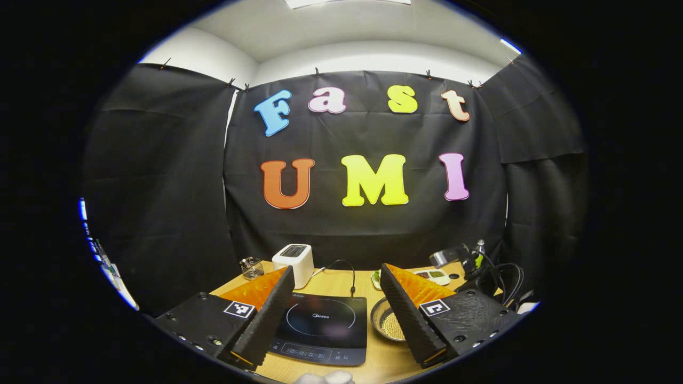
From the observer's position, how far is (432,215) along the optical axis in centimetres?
77.0

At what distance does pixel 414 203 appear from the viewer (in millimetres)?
788

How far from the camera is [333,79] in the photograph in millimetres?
868

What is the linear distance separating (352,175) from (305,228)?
38.1 centimetres

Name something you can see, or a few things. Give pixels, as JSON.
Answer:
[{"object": "pot", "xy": [387, 326]}, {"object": "cooktop", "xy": [320, 328]}]

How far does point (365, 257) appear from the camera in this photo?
792 mm

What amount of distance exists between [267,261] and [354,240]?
512 millimetres

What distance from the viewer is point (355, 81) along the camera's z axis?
857mm

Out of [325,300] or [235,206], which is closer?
[325,300]

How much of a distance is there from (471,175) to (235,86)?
5.637 feet

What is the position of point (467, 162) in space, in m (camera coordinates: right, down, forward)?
(0.720, -0.203, 0.759)

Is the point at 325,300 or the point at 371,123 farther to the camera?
the point at 371,123

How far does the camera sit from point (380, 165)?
819 mm

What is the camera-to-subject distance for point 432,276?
1.793 feet

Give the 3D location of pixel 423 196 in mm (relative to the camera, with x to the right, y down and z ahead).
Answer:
(419, 10, 785)

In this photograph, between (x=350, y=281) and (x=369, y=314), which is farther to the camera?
(x=350, y=281)

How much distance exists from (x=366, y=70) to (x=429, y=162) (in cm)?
82.1

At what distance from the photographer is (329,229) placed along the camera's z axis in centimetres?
81.8
